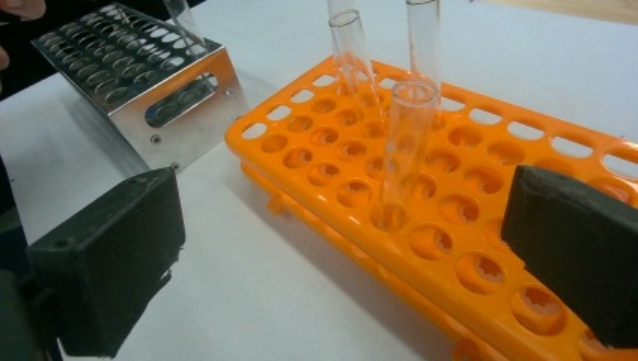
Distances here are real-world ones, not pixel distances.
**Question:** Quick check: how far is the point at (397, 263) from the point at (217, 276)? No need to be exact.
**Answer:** Around 0.12 m.

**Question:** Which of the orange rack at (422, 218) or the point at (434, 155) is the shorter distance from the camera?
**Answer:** It's the orange rack at (422, 218).

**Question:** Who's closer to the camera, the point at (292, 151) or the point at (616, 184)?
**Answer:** The point at (616, 184) sits closer.

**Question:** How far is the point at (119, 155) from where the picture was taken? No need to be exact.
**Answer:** 0.31 m or so.

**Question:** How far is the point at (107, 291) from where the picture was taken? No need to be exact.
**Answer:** Roughly 0.06 m from the viewpoint.

